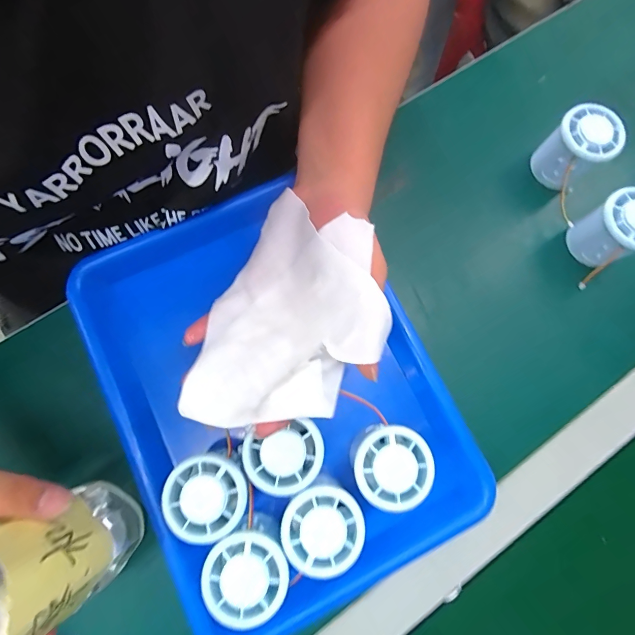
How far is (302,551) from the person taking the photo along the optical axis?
25.3 cm

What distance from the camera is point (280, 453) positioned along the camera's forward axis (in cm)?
26.4

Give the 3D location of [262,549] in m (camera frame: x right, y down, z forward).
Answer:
(-0.038, 0.159, 0.253)

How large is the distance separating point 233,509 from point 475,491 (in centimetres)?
18.9

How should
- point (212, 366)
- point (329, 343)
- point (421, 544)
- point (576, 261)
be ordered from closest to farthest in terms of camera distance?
point (329, 343)
point (212, 366)
point (421, 544)
point (576, 261)

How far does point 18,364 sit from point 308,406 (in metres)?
0.309

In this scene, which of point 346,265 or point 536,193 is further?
point 536,193

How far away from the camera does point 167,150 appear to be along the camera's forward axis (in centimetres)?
24.3

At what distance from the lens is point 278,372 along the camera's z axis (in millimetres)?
239

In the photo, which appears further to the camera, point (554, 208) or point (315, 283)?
point (554, 208)

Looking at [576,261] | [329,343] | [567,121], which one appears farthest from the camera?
[576,261]

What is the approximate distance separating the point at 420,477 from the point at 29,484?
0.254 meters

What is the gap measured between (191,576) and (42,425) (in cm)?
18.9

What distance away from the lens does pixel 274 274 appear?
0.893 ft

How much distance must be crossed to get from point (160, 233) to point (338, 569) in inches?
12.38

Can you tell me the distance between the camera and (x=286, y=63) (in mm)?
244

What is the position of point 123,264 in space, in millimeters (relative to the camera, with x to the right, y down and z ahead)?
(-177, -48, 336)

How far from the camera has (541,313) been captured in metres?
0.431

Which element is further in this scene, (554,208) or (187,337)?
(554,208)

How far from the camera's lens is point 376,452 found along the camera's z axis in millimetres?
268

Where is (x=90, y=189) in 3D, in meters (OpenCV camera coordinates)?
(-0.146, -0.082, 0.237)

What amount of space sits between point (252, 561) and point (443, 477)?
162mm

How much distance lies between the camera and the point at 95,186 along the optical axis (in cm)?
23.8
